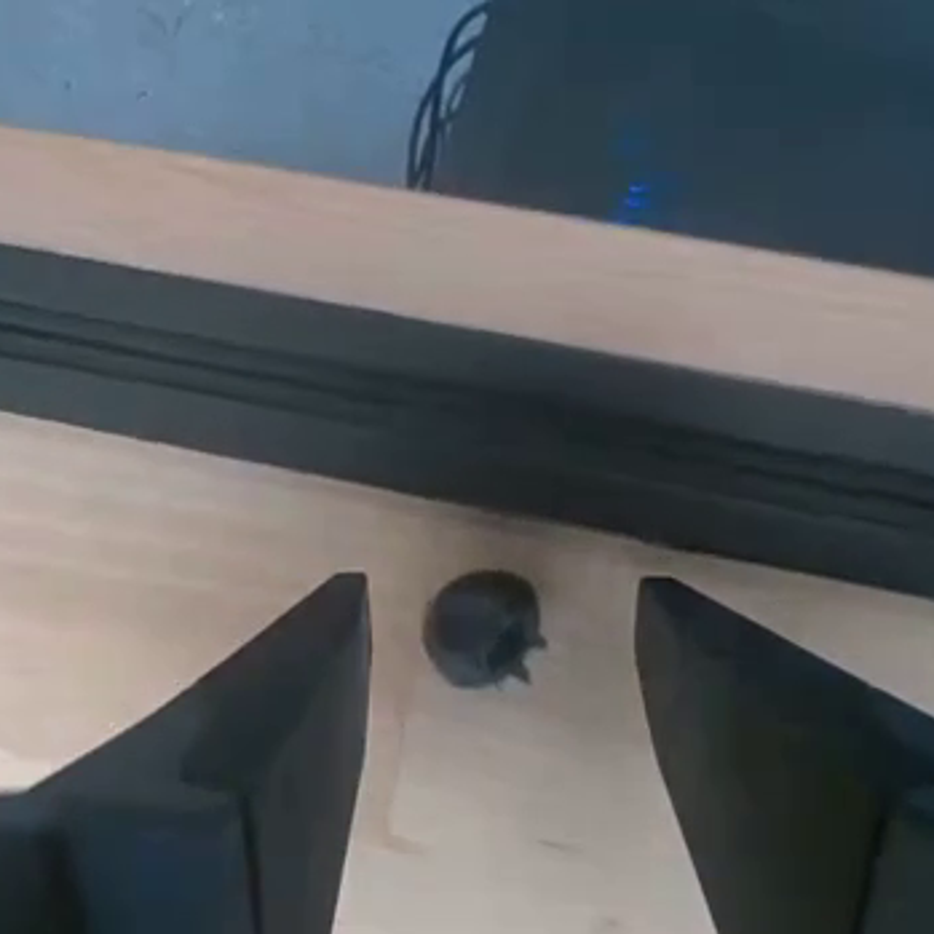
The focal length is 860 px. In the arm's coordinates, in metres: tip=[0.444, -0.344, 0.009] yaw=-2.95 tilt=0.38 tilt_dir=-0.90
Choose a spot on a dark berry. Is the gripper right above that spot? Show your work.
Dark berry: at (485, 635)
Where the gripper would land: (516, 622)
Error right in the image ≈ -0.003 m
Error up in the image ≈ -0.001 m
Image right, in the arm's axes = (cos(yaw), sin(yaw)) = (cos(-2.95), sin(-2.95)) = (-0.982, -0.190)
Image up, in the arm's axes = (-sin(yaw), cos(yaw)) = (0.190, -0.982)
Move = error right × image right + error up × image up = -0.003 × (-0.982, -0.190) + (-0.001) × (0.190, -0.982) = (0.003, 0.002) m
New position = tip + move = (0.444, -0.344) + (0.003, 0.002) = (0.447, -0.342) m
Length of the move = √(0.003² + 0.002²) = 0.004 m
Lined up (within 0.02 m)? 0.004 < 0.02, so yes
